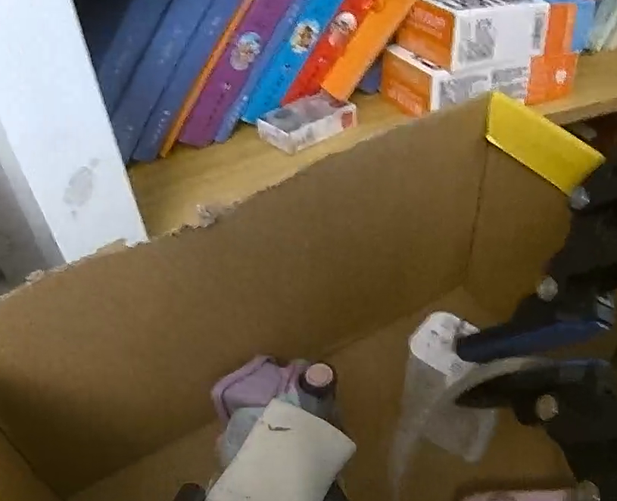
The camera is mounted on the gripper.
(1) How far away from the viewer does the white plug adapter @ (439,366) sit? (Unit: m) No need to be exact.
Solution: Approximately 0.20 m.
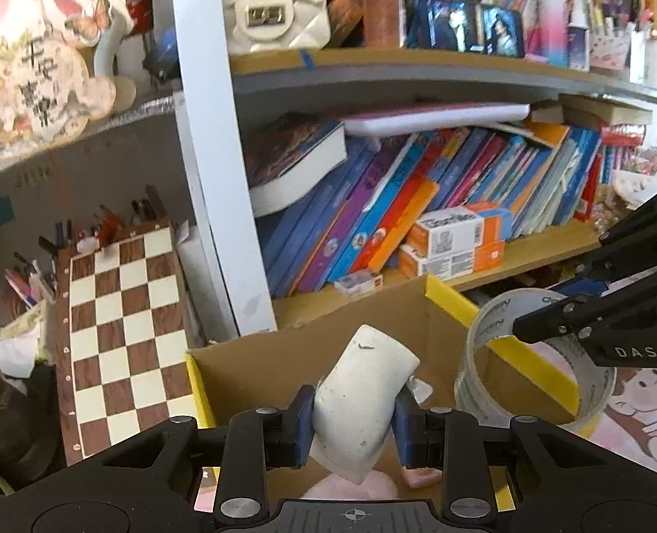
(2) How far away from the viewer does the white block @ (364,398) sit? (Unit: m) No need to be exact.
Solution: Approximately 0.13 m.
